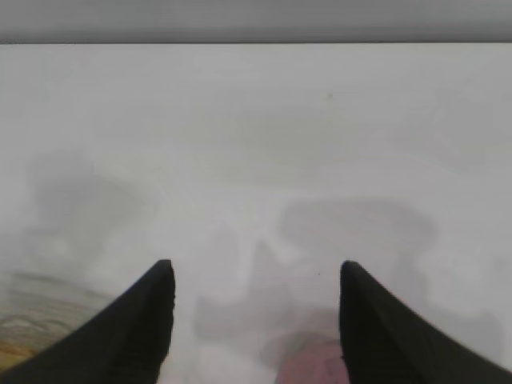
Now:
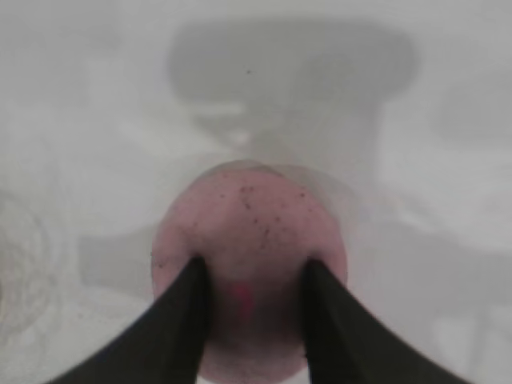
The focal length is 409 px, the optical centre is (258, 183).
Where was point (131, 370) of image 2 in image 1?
on the gripper
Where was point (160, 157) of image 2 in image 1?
[276, 331]
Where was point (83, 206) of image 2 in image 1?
[223, 370]
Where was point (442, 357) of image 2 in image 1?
out of view
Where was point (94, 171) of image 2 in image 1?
[231, 343]
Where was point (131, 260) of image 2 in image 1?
out of view
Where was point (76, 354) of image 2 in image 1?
out of view
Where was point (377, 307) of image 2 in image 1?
out of view
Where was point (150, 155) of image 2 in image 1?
[270, 330]
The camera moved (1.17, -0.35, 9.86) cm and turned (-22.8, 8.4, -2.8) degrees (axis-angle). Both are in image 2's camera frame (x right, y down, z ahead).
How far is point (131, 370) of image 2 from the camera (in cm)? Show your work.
Match in image 1: it moves with the camera, so can't triangulate
Depth ≈ 6.8 cm
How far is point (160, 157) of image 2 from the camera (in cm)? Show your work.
Match in image 1: (276, 331)
Lens distortion: small
With the camera's turn undone = (276, 331) rotated by (22.8, -8.4, 2.8) degrees = (213, 162)
Parallax in x = 213 - 160 = 53 px
Pixels from centre = 213 - 258 = -45 px
Depth = (focal length · move right - pixels from centre · move ahead) / parallax = (409 · 1.17 - (-45) · 9.86) / 53 = (478.53 - (-443.7)) / 53 = 922.23 / 53 = 17.4 cm
